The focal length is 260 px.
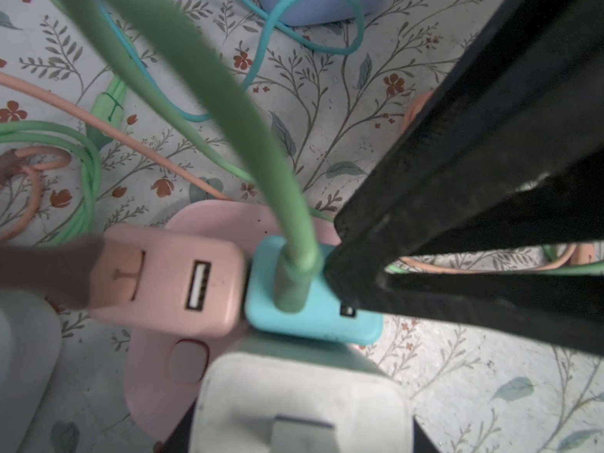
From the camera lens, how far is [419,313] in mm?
65

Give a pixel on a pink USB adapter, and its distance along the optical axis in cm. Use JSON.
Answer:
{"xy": [173, 286], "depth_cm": 6.9}

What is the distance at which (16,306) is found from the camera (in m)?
0.112

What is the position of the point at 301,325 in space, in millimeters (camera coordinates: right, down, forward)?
(0, 25, 72)

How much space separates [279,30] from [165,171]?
0.124 meters

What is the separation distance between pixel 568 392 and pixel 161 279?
221 mm

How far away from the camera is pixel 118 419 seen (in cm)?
12.5

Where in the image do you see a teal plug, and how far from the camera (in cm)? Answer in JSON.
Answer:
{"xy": [326, 330], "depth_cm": 7.2}

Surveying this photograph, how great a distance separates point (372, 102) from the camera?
0.181m

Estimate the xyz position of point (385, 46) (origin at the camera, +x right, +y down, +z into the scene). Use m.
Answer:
(0.061, -0.123, 0.193)

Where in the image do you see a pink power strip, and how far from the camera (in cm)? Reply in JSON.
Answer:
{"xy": [149, 391], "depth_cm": 10.9}

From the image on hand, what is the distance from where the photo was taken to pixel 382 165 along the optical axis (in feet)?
0.248

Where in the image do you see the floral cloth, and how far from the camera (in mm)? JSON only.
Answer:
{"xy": [326, 96], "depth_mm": 178}

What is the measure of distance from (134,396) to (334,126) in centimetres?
17.2

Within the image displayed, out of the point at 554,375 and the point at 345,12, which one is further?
the point at 345,12

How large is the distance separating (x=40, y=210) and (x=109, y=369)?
91mm

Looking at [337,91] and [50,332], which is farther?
[337,91]

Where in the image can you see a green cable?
[241, 117]

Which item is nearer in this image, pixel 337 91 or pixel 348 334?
pixel 348 334

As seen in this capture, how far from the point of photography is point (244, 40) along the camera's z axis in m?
0.182

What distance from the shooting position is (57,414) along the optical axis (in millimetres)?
123

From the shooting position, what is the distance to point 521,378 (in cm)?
15.1
